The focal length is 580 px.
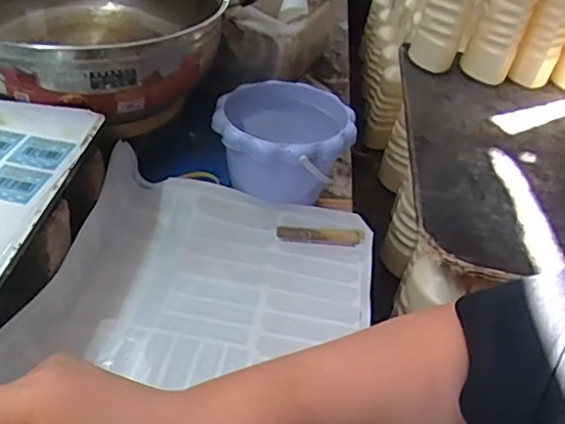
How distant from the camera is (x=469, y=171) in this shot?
0.78 metres

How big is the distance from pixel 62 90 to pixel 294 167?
9.54 inches

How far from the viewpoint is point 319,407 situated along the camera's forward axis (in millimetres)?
328

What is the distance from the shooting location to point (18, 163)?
1.609 ft

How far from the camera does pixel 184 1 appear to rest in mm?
759

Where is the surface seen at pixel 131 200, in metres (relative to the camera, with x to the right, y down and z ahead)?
(-0.171, -0.013, 0.647)

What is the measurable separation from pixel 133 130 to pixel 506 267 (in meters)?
0.43

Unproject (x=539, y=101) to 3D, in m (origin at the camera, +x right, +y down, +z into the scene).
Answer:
(0.425, -0.182, 0.986)

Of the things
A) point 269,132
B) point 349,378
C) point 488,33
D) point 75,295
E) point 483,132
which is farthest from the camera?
point 488,33

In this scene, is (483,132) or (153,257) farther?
(483,132)

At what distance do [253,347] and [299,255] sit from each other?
136 mm

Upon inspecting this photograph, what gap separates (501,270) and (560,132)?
40.2 centimetres

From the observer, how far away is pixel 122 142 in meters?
0.64

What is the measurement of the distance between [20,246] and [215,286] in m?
0.21

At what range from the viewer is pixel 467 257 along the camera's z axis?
631 mm

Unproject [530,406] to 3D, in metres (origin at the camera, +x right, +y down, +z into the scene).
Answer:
(0.134, 0.105, 0.323)

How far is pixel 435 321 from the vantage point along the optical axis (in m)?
0.39

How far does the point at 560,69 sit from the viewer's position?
1.02 metres

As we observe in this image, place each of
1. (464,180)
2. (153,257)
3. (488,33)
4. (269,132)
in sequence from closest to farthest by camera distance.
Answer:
(153,257) < (269,132) < (464,180) < (488,33)

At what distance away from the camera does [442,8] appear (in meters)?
0.99

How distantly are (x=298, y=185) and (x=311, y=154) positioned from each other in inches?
2.17

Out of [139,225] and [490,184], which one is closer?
[139,225]

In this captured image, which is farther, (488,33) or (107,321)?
(488,33)
